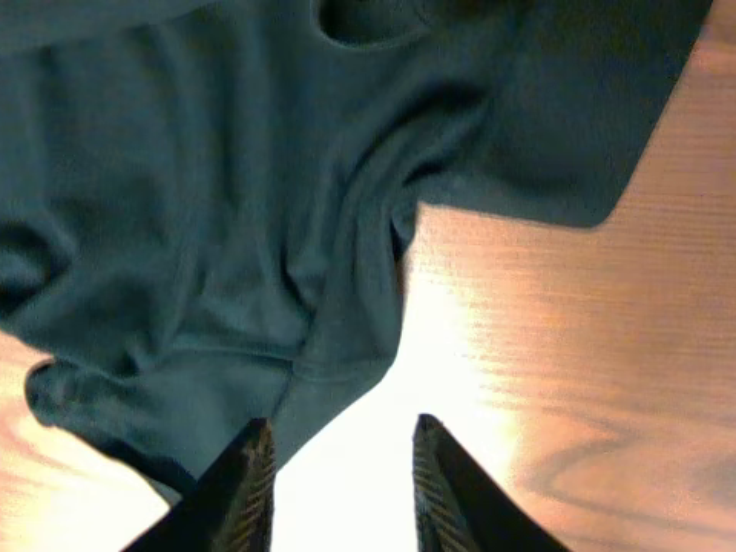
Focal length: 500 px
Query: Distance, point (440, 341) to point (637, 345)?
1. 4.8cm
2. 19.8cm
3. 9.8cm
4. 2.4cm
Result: 3
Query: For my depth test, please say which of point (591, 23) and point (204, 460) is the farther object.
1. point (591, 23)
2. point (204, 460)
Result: 2
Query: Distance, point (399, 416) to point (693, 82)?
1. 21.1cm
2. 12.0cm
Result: 1
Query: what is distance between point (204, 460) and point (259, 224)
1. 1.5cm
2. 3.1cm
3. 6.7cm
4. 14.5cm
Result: 4
